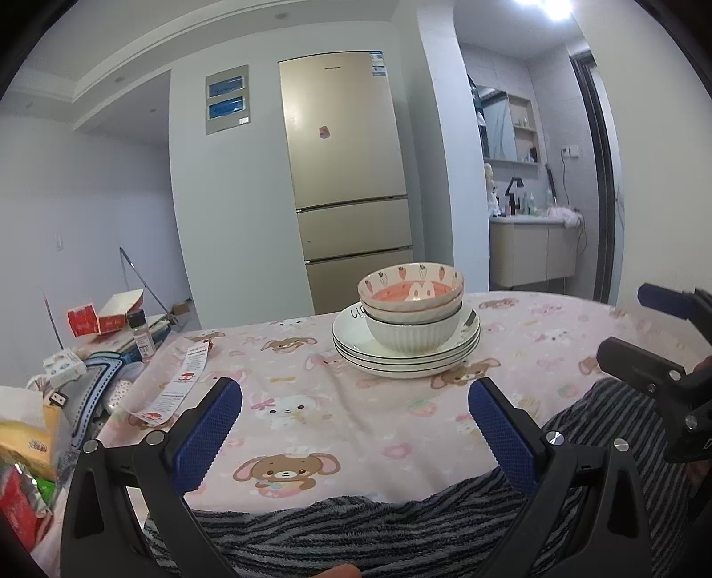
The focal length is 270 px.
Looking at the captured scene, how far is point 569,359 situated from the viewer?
28.2cm

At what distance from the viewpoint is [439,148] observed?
1.256 metres

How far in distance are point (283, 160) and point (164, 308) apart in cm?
250.8

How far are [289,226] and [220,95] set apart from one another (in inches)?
43.88

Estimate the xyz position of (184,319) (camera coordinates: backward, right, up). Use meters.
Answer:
(-2.912, -2.130, -0.236)

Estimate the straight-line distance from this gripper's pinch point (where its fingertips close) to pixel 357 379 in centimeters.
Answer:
21.0

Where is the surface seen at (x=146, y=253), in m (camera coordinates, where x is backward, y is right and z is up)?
(-2.521, -2.485, 0.551)

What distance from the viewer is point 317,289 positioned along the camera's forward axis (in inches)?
51.30

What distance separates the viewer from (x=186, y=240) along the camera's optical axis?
1.616 meters

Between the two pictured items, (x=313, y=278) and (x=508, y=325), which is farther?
(x=313, y=278)

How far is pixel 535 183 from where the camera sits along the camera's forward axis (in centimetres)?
168.7

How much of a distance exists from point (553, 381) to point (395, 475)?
0.218 meters

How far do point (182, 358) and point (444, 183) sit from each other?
1.406 metres

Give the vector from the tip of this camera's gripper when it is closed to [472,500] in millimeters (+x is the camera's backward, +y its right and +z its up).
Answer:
(-6, 80, -102)

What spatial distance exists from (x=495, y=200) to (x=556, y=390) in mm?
1620

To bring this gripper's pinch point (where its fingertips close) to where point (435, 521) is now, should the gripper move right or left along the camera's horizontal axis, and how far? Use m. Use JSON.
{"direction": "right", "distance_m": 0.051}

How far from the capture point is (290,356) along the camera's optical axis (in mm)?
407

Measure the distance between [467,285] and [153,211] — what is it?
3.525m

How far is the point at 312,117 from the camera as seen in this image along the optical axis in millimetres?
1040

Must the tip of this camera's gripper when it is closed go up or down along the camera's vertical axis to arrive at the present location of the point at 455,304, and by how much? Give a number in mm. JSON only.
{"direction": "up", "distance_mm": 30}

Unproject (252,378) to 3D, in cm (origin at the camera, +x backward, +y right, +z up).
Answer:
(-35.3, -14.4, -11.0)

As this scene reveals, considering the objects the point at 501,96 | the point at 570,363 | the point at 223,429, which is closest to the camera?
the point at 223,429

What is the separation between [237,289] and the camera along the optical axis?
1.779 meters

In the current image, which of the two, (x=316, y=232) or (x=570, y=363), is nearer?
(x=570, y=363)

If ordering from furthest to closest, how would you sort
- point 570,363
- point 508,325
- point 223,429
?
1. point 508,325
2. point 570,363
3. point 223,429

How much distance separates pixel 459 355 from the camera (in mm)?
292

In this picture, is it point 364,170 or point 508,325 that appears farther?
point 364,170
